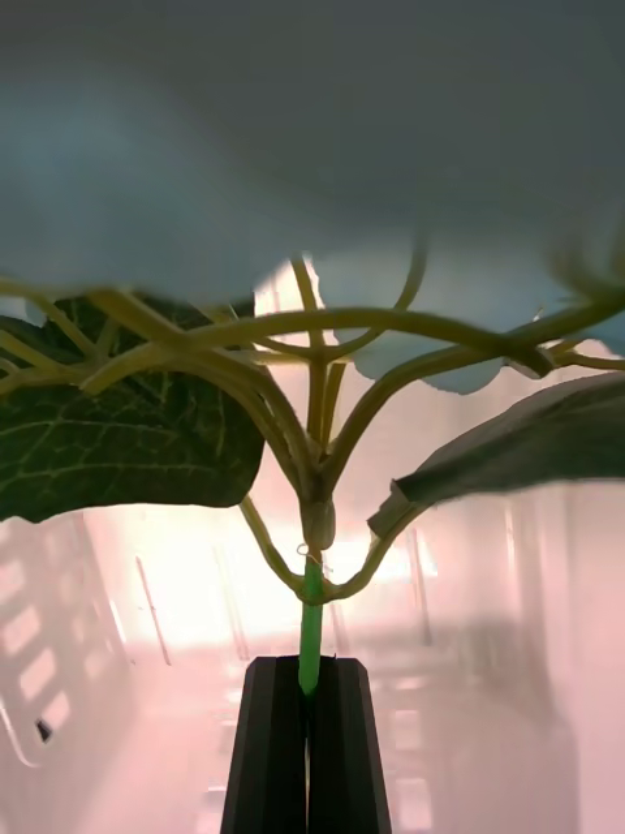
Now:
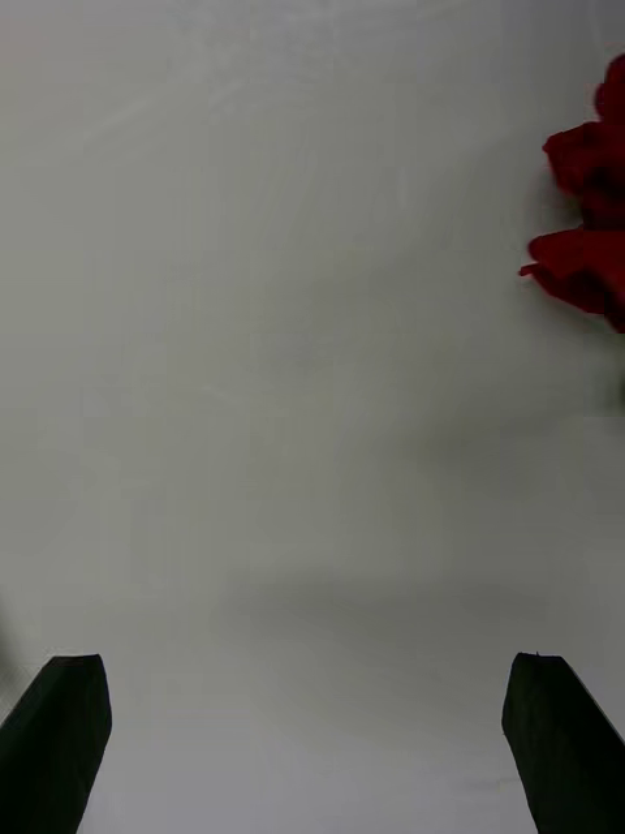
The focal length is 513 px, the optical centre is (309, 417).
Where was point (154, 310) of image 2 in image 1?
out of view
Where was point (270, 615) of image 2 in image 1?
out of view
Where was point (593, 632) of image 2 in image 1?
out of view
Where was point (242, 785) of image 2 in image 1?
out of view
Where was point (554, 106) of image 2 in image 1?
out of view
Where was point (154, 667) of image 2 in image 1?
out of view
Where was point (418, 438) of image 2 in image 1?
out of view
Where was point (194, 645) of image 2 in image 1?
out of view
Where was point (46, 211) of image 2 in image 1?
out of view
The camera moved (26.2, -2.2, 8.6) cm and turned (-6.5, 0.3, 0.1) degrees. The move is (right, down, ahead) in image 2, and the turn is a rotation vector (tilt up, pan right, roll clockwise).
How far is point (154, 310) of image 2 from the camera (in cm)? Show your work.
In image 1: out of view, so can't triangulate
Depth ≈ 15.6 cm
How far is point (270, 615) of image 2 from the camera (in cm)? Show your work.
In image 1: out of view, so can't triangulate
Depth ≈ 19.4 cm
